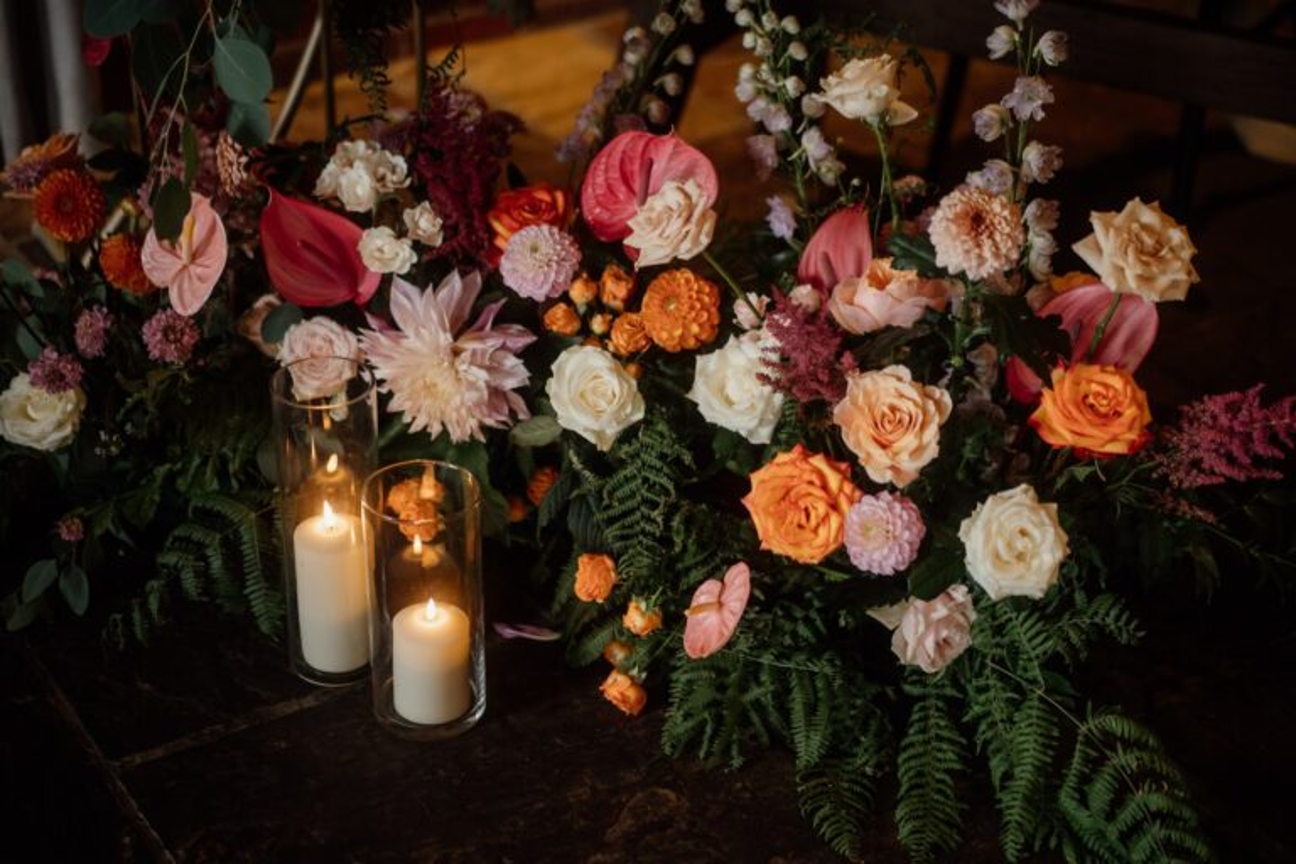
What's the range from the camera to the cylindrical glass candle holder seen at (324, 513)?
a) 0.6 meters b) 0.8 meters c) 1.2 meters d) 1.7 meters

d) 1.7 meters

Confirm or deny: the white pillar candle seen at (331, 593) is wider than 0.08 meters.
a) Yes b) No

b) No

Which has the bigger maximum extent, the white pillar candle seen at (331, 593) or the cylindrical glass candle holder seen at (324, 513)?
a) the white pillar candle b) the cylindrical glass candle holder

b) the cylindrical glass candle holder

